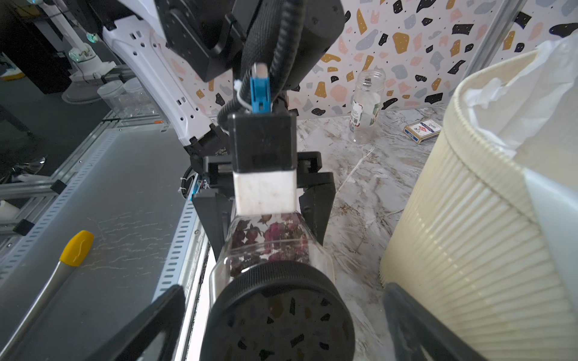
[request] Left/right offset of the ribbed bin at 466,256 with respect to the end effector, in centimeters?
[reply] 14.2 cm to the right
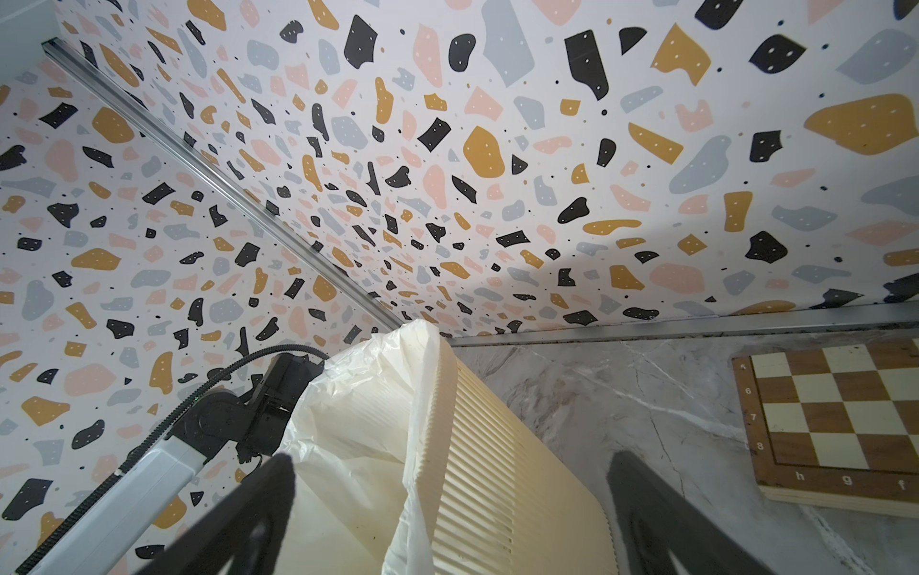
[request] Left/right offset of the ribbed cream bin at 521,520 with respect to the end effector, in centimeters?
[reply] 5.0 cm to the right
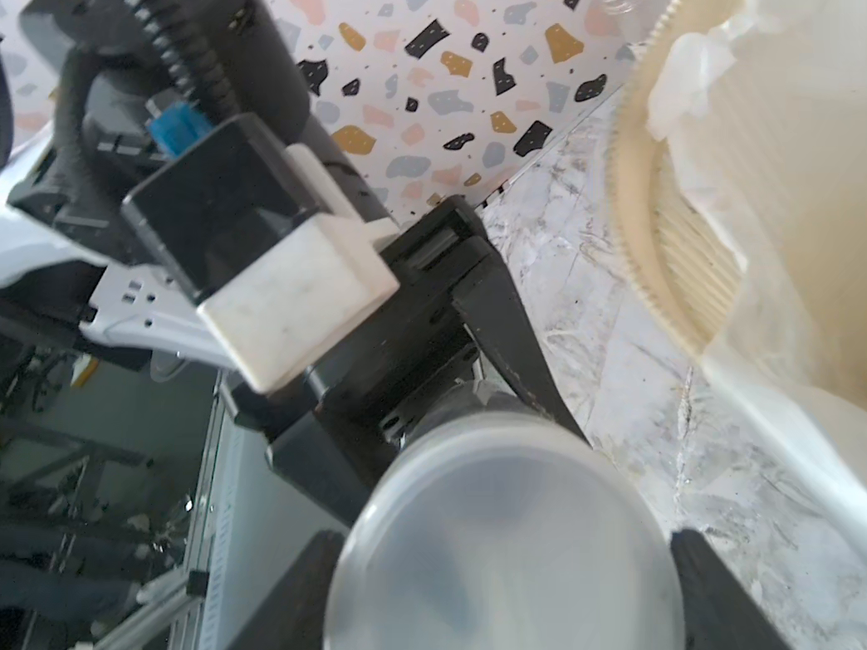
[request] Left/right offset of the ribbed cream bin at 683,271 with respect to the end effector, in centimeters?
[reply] 4.4 cm to the right
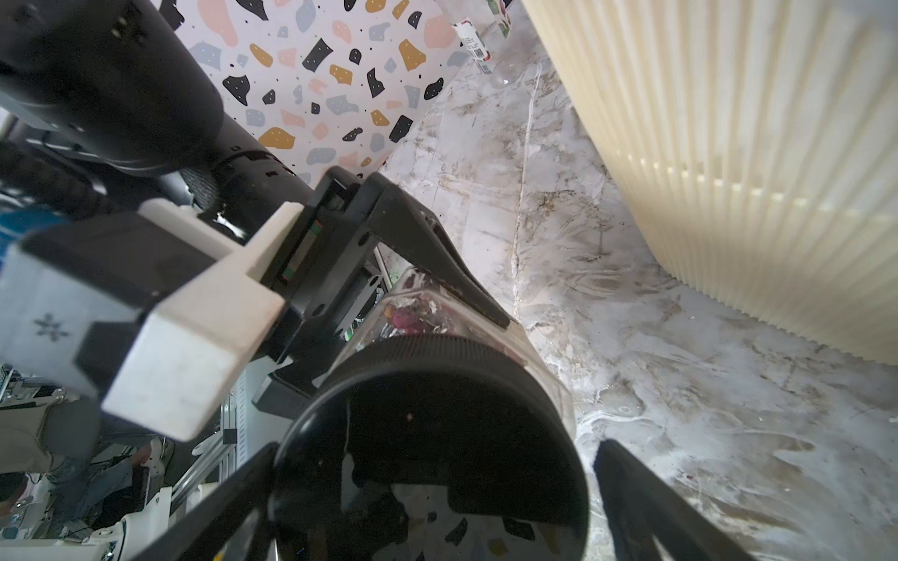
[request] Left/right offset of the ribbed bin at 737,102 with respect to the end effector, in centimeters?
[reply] 7.2 cm to the right
